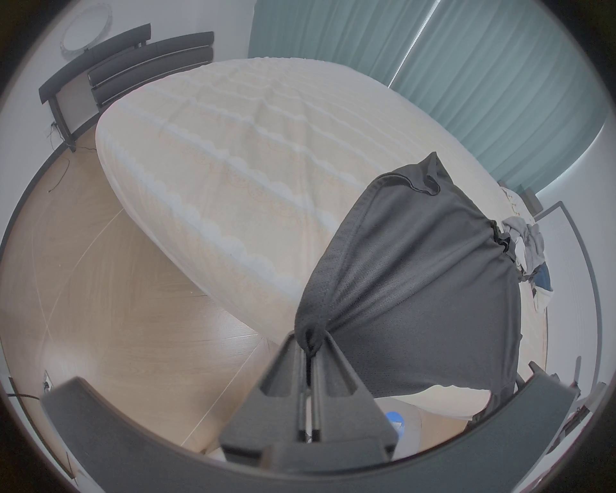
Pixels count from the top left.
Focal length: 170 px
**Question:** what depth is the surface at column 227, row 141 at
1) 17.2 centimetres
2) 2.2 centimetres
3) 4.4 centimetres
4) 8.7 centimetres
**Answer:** 1

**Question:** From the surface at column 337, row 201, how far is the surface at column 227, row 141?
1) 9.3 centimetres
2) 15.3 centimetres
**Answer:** 2

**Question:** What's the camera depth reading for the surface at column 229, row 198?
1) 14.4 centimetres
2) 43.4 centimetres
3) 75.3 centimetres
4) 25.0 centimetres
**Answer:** 1

